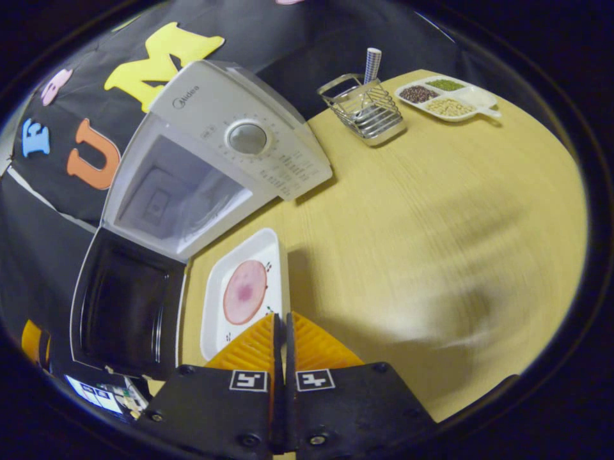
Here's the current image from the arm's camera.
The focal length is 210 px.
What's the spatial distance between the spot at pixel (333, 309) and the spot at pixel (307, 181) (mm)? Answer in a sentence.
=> The actual distance between the spot at pixel (333, 309) and the spot at pixel (307, 181) is close to 179 millimetres.
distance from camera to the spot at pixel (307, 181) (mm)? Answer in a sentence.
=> From the lens, the spot at pixel (307, 181) is about 262 millimetres away.
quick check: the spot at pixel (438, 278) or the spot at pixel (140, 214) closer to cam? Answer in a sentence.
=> Of the spot at pixel (438, 278) and the spot at pixel (140, 214), the shallower in depth is the spot at pixel (438, 278).
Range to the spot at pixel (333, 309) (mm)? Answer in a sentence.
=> The spot at pixel (333, 309) has a depth from the camera of 189 millimetres.
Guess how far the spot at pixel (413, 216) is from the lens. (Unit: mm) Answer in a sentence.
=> The spot at pixel (413, 216) sits 185 millimetres from the camera.
